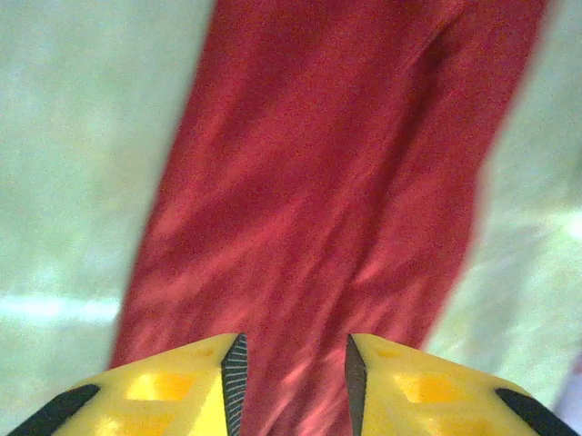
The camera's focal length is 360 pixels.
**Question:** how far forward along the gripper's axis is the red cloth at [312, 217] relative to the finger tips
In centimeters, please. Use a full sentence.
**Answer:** Depth-wise, along the approach, the red cloth at [312, 217] lies in front of the fingers by 12.7 cm.

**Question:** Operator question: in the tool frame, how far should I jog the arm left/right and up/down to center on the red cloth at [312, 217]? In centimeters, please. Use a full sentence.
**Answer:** The gripper should go 1.0 cm to the right and 3.7 cm down.

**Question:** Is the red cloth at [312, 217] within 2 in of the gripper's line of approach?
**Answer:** yes

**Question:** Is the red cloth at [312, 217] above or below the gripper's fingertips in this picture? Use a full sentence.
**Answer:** In the picture, the red cloth at [312, 217] is above the gripper's fingertips.

